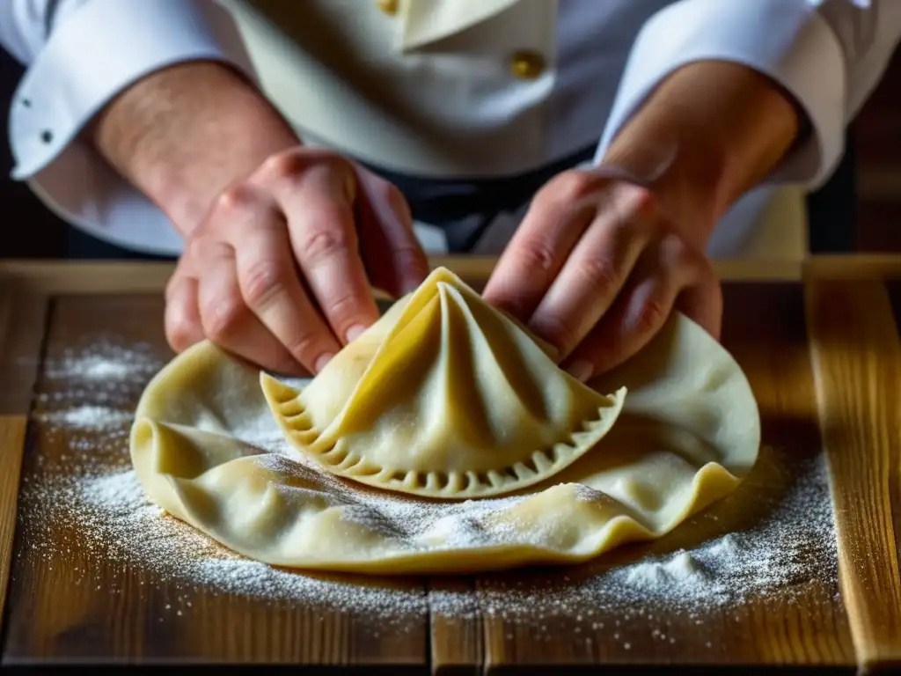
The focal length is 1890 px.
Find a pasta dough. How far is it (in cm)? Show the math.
Position in the image: (423, 534)
Edge pixels: (144, 485), (752, 458)
Apparent size = sqrt((752 - 144)^2 + (485 - 458)^2) = 609 px
True size ≈ 26.0 cm
Distance from the camera = focal length * true size / apparent size = 1890 * 26.0 / 609 = 80.7 cm
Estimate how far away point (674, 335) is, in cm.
88.2
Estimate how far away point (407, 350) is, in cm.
82.4
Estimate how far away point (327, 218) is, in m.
0.877
